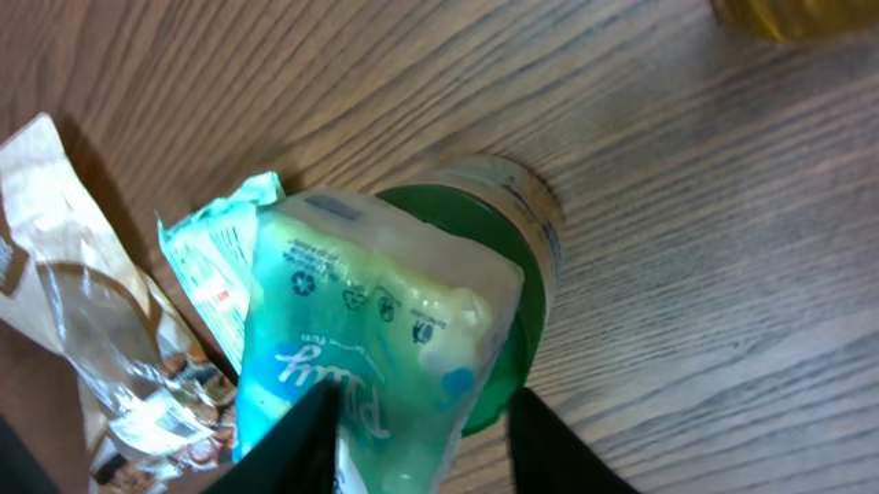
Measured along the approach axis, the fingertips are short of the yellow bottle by 2.0 inches.
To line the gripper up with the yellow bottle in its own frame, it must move 3.0 inches up.
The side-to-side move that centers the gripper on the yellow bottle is 3.3 inches to the right.
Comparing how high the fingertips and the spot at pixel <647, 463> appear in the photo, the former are higher.
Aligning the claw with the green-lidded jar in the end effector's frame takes 0.5 inches to the right and 1.4 inches up.
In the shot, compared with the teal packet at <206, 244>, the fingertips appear lower.
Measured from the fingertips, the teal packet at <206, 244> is 6.1 inches away.
